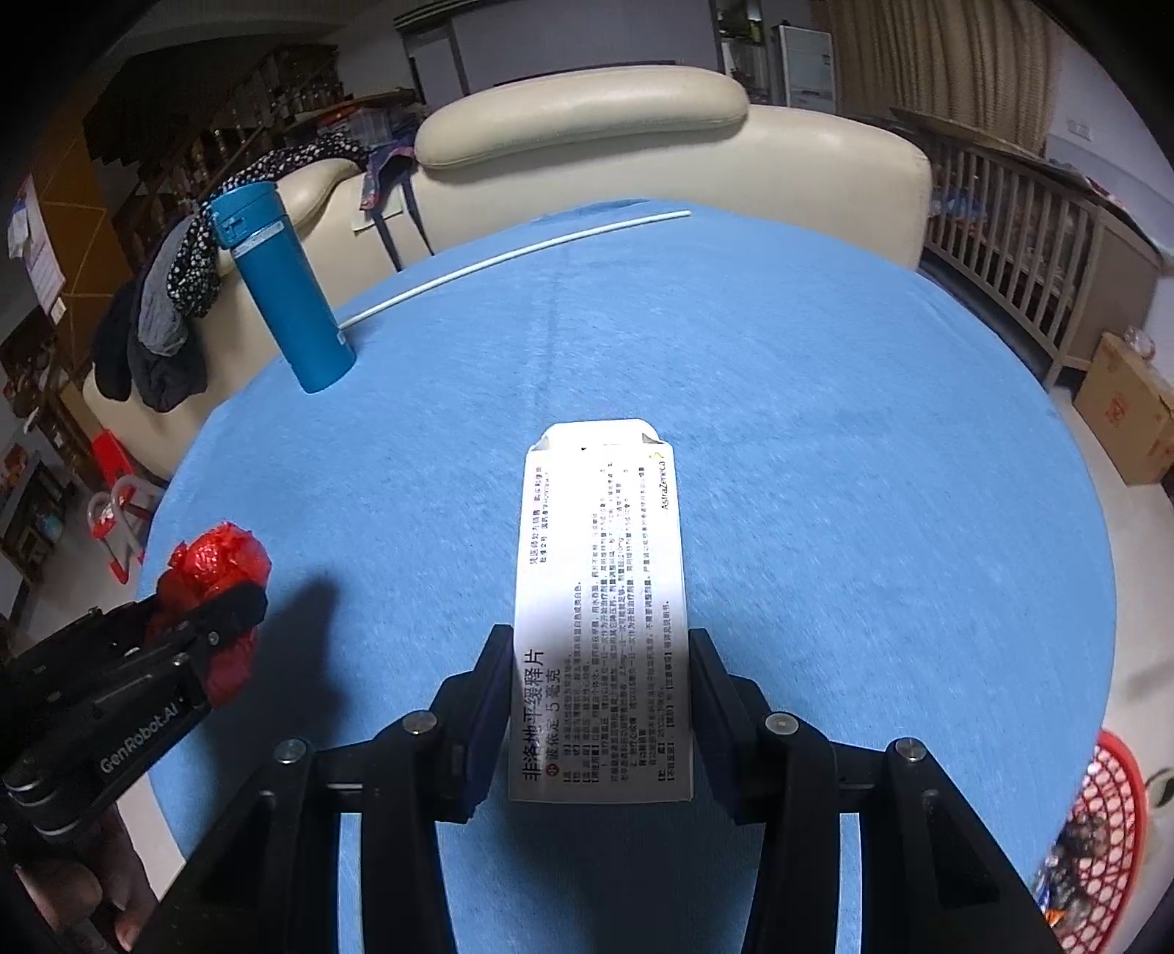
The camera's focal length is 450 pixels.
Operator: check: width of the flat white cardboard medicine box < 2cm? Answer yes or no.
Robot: no
